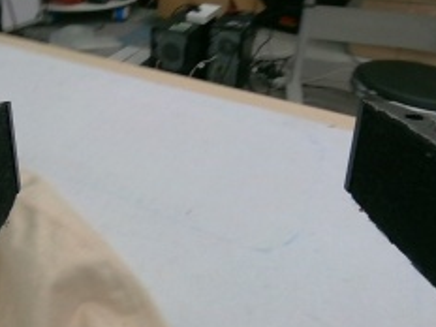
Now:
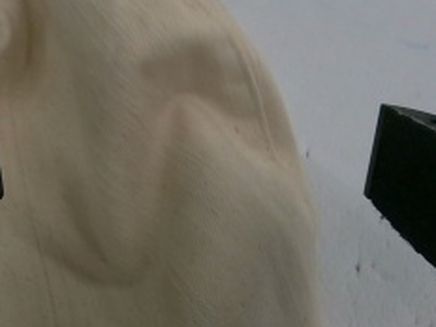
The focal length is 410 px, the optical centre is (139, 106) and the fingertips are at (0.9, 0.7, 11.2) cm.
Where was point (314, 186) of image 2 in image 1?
out of view
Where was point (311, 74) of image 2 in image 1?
[190, 280]
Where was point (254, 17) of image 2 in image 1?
[150, 244]
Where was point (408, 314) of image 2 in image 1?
out of view
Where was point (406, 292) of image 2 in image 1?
out of view
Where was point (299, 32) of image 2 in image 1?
[181, 251]
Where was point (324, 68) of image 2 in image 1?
[199, 275]
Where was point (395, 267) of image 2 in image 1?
out of view
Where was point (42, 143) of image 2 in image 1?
out of view
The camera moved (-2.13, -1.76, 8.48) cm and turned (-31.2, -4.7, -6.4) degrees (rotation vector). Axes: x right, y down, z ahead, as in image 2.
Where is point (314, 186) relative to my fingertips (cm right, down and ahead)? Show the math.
In image 1: out of view, so can't triangulate
Depth by eye: about 14.9 cm
Right of the camera = (x - centre x) * depth / focal length = (314 - 139) * 14.9 / 410 = 6.4 cm
Down from the camera = (y - centre y) * depth / focal length = (186 - 106) * 14.9 / 410 = 2.9 cm
From the fingertips = (right, down, depth) - fingertips = (6.4, 2.9, 14.9) - (0.9, 0.7, 11.2) = (5.5, 2.2, 3.7) cm
If I closed now, would that point be between the fingertips? no
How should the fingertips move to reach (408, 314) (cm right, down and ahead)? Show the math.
In image 1: out of view, so can't triangulate
Depth by eye: about 12.8 cm
Right of the camera = (x - centre x) * depth / focal length = (408 - 139) * 12.8 / 410 = 8.4 cm
Down from the camera = (y - centre y) * depth / focal length = (314 - 106) * 12.8 / 410 = 6.5 cm
From the fingertips = (right, down, depth) - fingertips = (8.4, 6.5, 12.8) - (0.9, 0.7, 11.2) = (7.5, 5.8, 1.6) cm
If I closed now, would that point be between the fingertips? no
